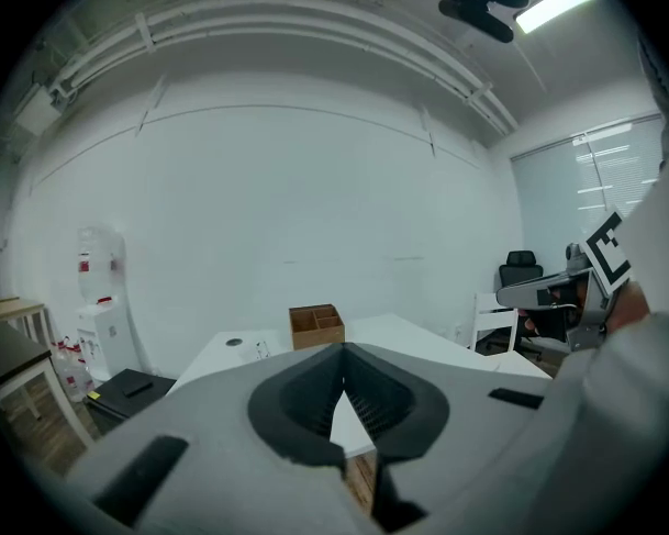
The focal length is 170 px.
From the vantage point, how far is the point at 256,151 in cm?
81.9

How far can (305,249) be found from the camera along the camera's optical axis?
932 mm

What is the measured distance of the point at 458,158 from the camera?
4.214 ft

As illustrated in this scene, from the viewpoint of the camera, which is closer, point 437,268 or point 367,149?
point 367,149

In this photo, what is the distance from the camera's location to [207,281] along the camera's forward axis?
2.601ft

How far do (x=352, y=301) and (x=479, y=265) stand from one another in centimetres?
147.9

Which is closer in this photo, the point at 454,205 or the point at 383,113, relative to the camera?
the point at 383,113

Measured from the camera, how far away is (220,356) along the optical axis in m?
0.47

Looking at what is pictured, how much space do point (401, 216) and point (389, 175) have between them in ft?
1.04

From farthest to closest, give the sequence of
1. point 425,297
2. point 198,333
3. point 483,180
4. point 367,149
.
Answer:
point 483,180, point 425,297, point 367,149, point 198,333

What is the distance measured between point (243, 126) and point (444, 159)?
1687 millimetres

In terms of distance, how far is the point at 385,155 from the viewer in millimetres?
1044

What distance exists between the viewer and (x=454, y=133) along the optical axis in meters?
1.28

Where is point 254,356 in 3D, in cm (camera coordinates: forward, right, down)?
(50.0, -27.4, 30.3)

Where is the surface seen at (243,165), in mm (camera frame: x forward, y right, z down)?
(807, -536, -590)

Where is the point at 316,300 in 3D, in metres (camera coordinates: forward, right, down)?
(0.962, -0.104, 0.194)

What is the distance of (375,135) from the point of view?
1.02 meters

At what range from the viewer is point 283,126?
0.85 m

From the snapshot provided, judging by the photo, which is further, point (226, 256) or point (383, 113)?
point (383, 113)

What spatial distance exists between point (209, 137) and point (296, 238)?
87.6cm

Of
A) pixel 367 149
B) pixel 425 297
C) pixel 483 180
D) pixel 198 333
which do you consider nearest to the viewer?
pixel 198 333

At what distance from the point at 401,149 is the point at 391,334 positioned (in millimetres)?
1323

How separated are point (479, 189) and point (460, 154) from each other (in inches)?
17.78
